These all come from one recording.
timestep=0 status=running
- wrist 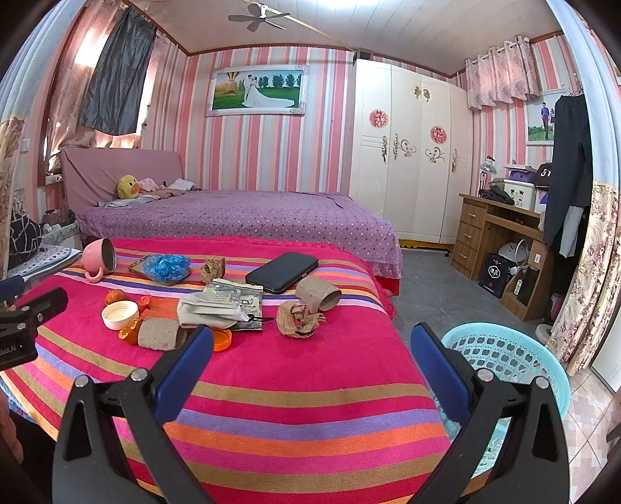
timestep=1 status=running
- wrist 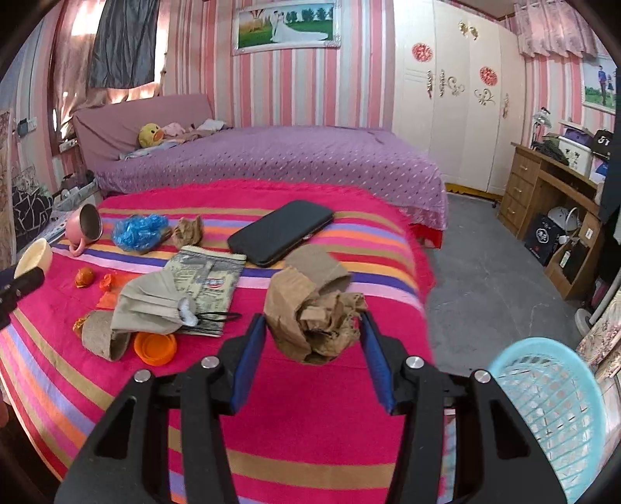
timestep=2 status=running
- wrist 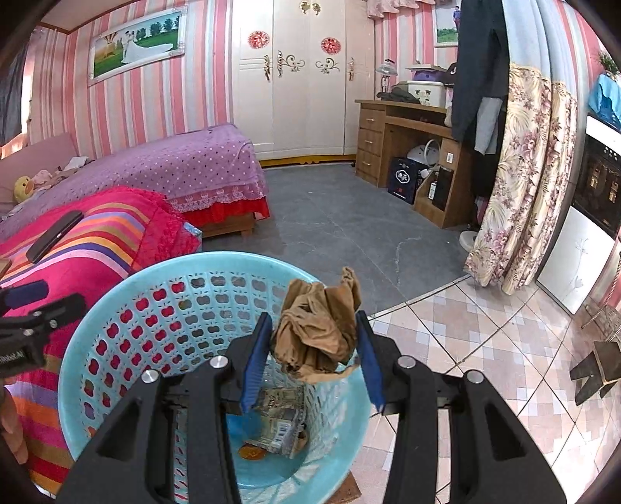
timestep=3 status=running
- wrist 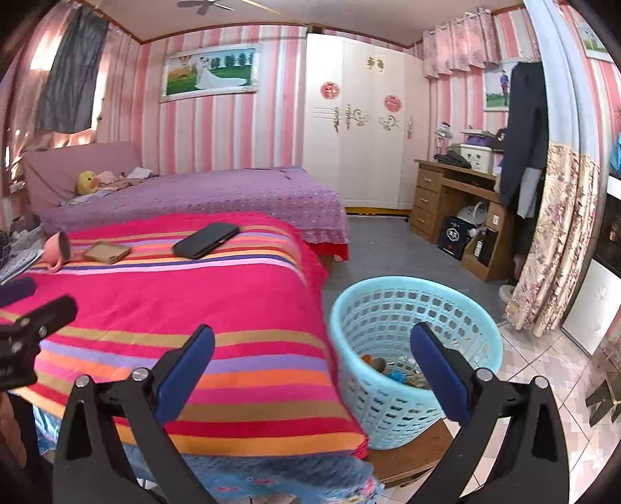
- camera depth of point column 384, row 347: 0.4 meters.
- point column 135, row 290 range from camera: 0.3 meters.
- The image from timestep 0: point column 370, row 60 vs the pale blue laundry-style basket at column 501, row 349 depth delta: 1.7 meters.
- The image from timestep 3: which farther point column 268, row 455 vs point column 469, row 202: Point column 469, row 202.
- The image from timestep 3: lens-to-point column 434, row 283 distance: 0.4 meters.
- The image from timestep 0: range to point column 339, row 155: 2.9 meters.
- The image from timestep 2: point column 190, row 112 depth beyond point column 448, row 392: 2.1 meters.
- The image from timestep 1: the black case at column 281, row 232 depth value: 0.3 meters.
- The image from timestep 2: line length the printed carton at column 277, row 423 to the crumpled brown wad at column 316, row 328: 0.2 meters.
